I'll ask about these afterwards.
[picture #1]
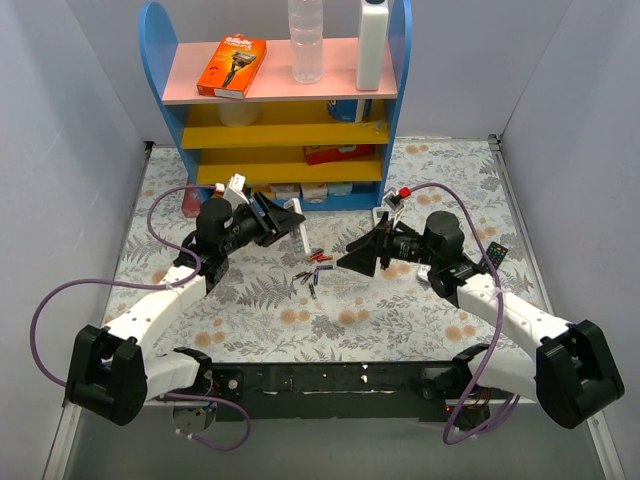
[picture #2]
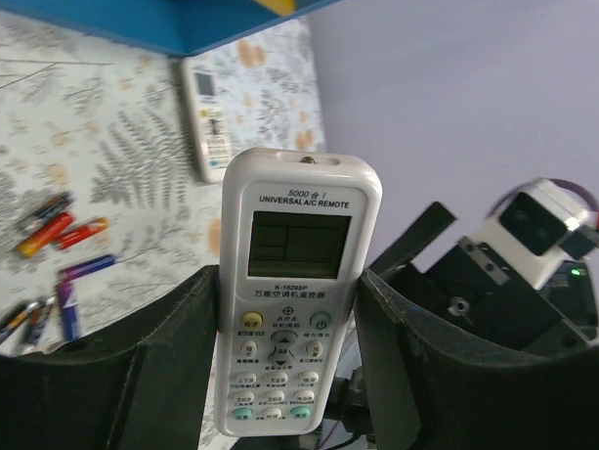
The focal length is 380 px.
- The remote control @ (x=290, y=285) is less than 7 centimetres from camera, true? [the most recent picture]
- Nope
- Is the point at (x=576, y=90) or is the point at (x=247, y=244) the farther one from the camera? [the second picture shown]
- The point at (x=576, y=90) is farther.
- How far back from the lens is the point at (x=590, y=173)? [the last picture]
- Close to 62.3 centimetres.
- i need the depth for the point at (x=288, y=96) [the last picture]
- 63.4 centimetres from the camera.
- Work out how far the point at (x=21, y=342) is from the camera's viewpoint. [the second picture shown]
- That's 24.8 centimetres.
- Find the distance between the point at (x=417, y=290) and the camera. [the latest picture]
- Somewhere near 30.0 centimetres.
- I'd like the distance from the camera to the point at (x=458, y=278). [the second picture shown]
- The point at (x=458, y=278) sits about 29.3 centimetres away.
